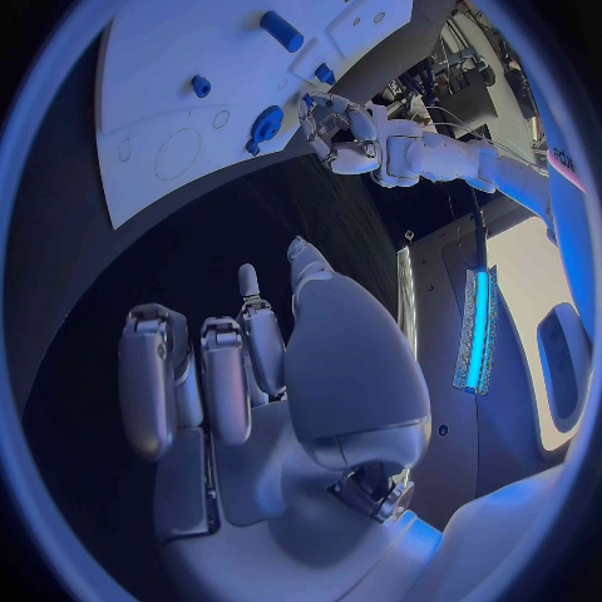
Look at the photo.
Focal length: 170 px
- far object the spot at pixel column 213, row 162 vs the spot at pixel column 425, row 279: The spot at pixel column 425, row 279
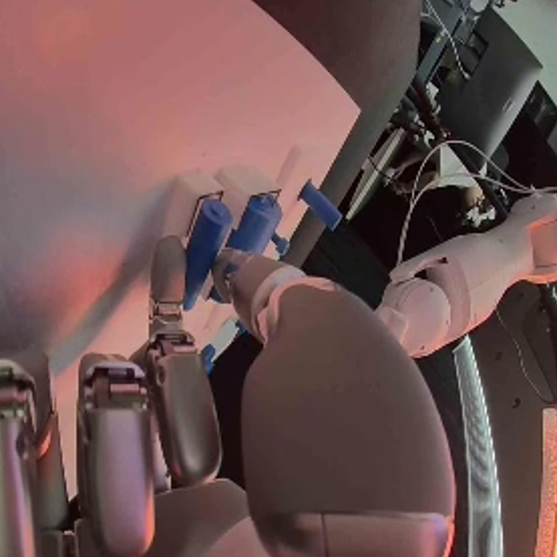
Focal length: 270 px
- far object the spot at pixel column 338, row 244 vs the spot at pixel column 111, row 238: The spot at pixel column 338, row 244
